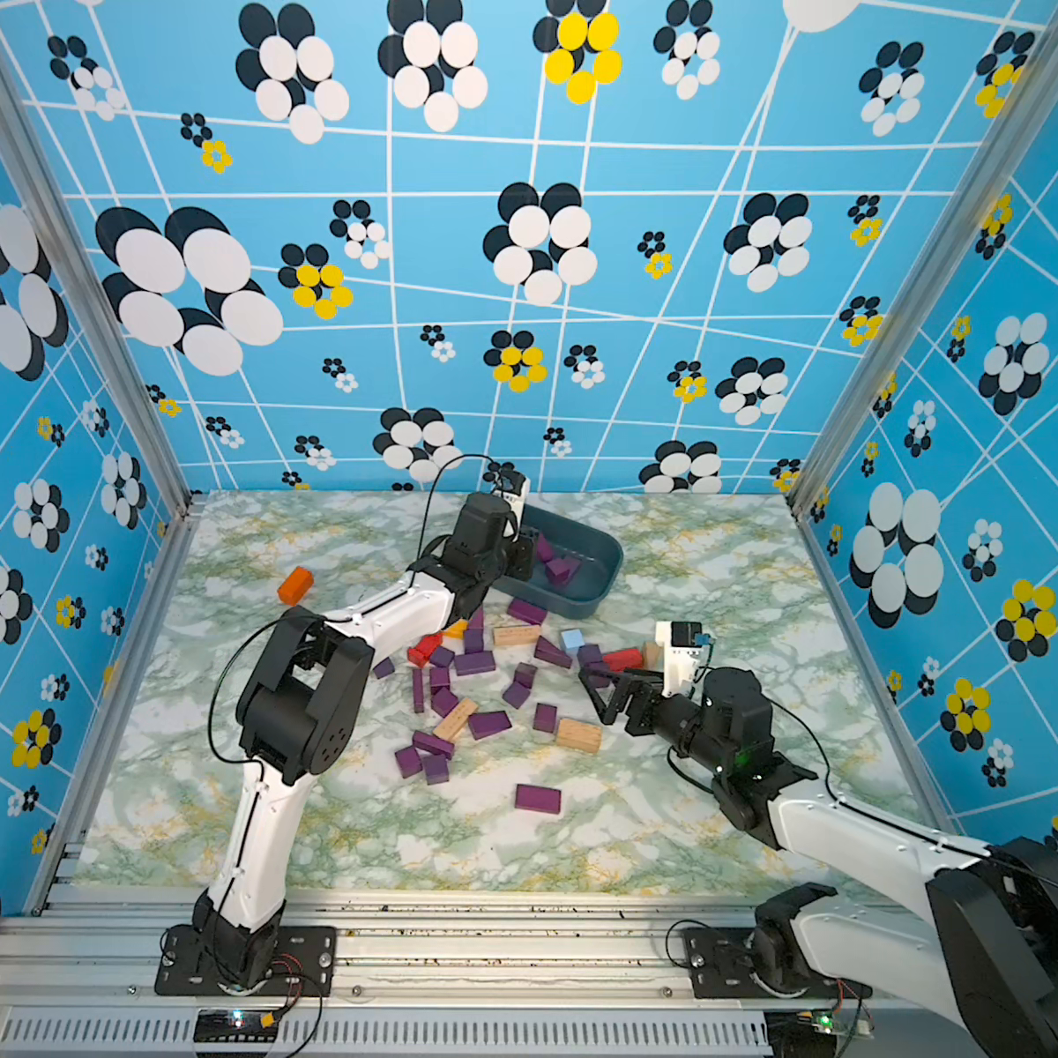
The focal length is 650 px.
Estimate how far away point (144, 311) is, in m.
0.974
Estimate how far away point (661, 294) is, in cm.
96.4
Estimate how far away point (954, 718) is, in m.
0.896
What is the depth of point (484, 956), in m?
0.770
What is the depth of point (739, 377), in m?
1.072
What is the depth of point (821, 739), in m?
0.924
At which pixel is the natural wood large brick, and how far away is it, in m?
(571, 733), 0.905 m
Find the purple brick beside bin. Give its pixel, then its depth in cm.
(521, 610), 106.0 cm
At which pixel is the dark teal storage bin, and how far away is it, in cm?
(599, 553), 110.3 cm
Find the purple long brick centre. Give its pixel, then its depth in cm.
(483, 725), 93.7 cm
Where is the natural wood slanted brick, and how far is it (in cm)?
(448, 731), 92.6 cm
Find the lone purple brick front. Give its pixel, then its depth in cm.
(545, 799), 86.6 cm
